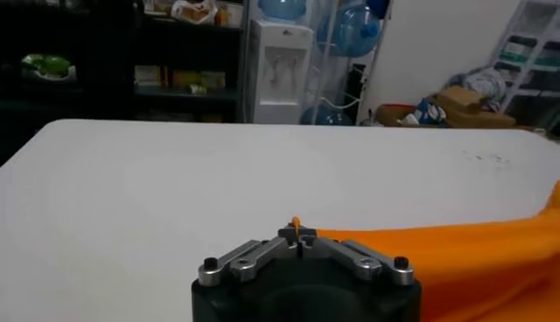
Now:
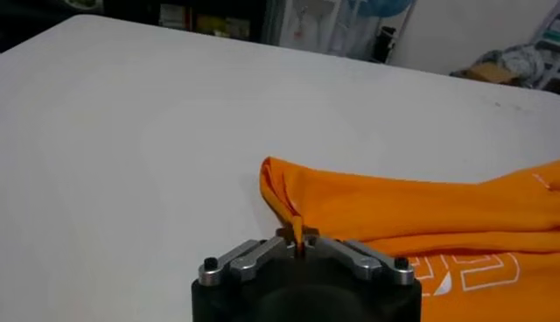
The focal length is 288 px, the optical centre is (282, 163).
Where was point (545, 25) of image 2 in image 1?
[499, 48]
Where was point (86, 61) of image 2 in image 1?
[62, 191]
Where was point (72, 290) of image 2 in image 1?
out of view
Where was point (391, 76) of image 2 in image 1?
[374, 145]
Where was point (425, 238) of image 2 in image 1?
out of view
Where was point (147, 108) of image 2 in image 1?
[133, 250]
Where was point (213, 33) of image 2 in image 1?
[190, 89]
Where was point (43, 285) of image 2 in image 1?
out of view
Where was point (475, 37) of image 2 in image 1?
[439, 63]
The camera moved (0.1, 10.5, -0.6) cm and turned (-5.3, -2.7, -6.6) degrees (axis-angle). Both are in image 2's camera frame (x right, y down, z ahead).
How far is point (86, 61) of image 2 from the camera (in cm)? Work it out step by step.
In image 1: (62, 191)
Lens distortion: small
With the camera's turn undone = (62, 191) rotated by (5.3, 2.7, 6.6) degrees = (83, 140)
Shift in y = 140 - 61 = 79 px
Pixels from centre = 140 - 163 = -23 px
Depth = (focal length * move down - pixels from centre * move ahead) / shift = (288 * 10.5 - (-23) * (-0.6)) / 79 = (3024 - 13.8) / 79 = 3010.2 / 79 = 38.1 cm
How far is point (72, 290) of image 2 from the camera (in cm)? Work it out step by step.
In image 1: out of view, so can't triangulate
Depth ≈ 16.2 cm
